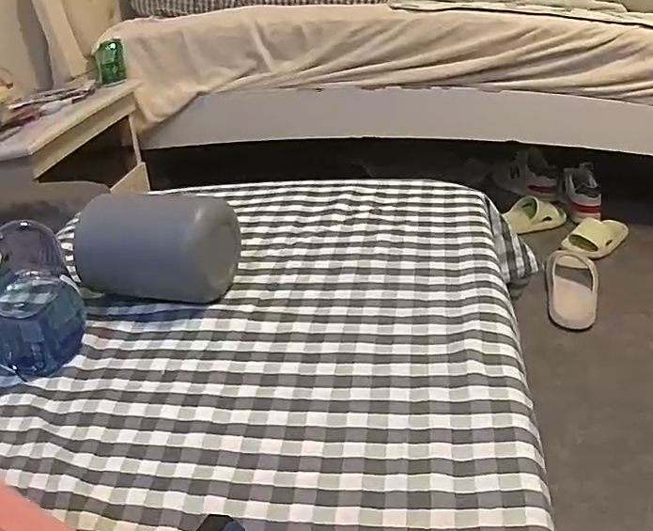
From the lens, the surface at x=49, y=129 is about 111.6 cm away.
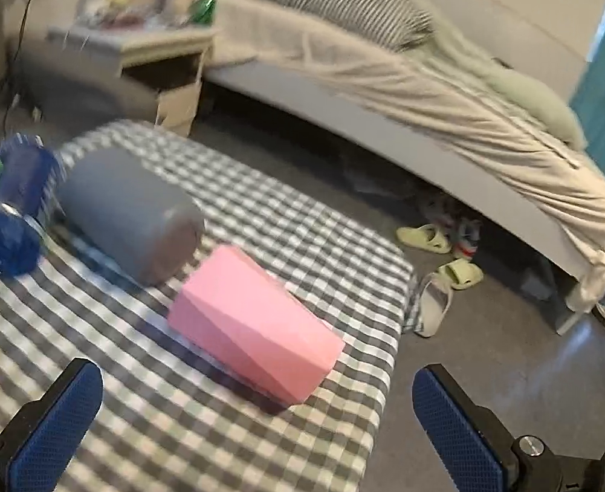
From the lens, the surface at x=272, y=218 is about 36.6 cm away.
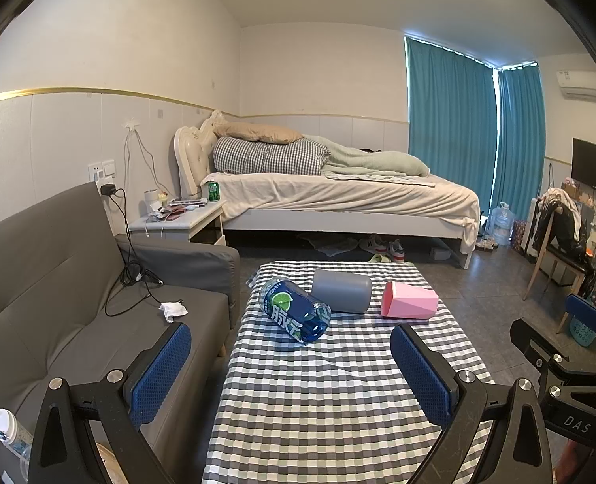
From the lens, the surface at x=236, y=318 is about 88.1 cm away.
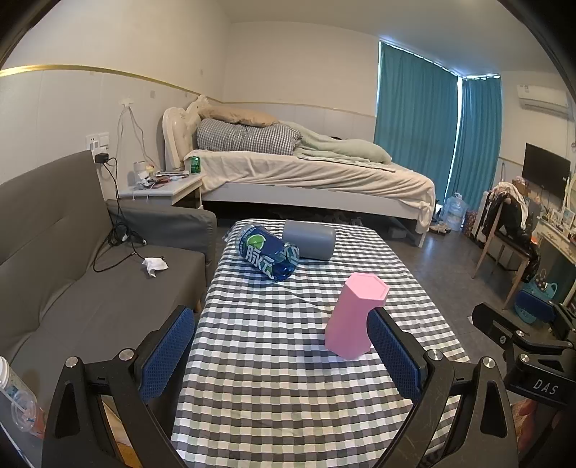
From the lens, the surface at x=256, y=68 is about 220.1 cm away.
